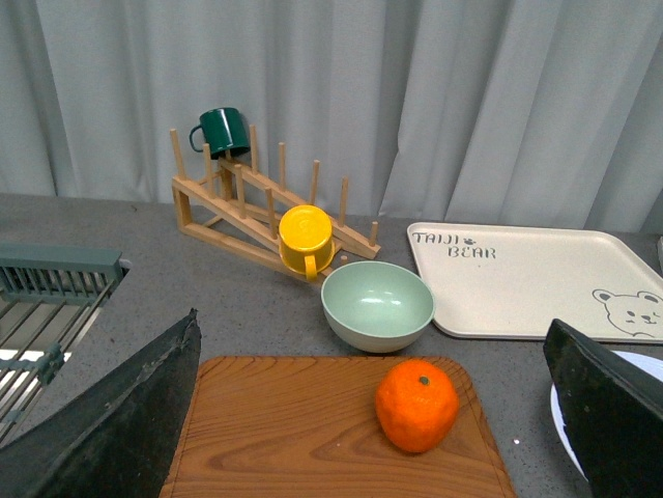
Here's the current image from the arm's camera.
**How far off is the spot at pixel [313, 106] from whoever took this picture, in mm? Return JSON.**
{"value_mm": 677}

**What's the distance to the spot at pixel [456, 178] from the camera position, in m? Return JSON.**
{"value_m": 0.743}

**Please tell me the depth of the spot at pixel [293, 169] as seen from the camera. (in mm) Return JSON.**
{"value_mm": 738}

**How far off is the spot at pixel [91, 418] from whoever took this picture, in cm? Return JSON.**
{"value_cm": 6.5}

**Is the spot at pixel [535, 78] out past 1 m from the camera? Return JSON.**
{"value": false}

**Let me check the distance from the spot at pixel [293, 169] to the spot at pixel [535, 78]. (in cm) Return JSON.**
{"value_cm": 41.2}

